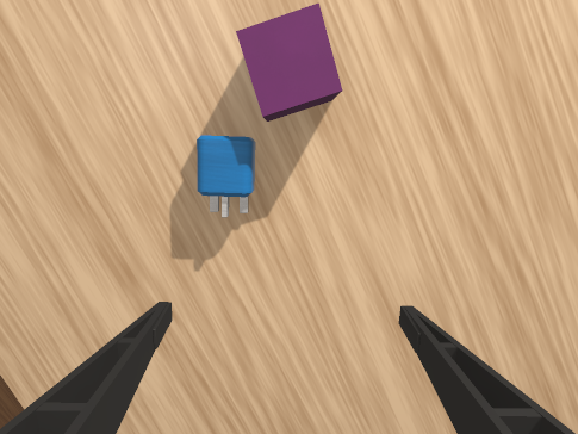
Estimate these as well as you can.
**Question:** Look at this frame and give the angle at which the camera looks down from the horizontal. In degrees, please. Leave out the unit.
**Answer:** 79

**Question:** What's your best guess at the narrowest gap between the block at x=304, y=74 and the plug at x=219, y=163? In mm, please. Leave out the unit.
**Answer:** 16

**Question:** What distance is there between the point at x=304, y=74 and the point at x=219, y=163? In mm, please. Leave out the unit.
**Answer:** 77

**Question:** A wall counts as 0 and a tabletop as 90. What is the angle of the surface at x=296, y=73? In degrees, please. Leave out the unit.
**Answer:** 90

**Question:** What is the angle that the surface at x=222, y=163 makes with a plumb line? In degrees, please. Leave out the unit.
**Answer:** 90

